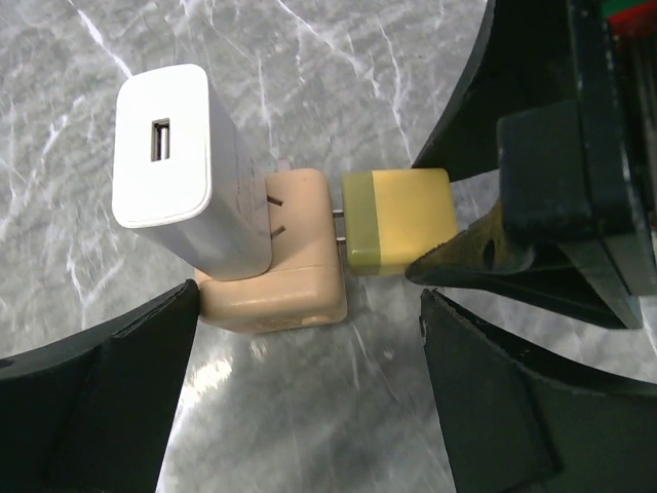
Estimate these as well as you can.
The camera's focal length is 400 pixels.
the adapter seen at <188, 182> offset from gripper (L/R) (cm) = 3 to the left
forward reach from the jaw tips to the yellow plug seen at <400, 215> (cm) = 3
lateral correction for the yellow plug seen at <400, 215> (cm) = 3 to the right
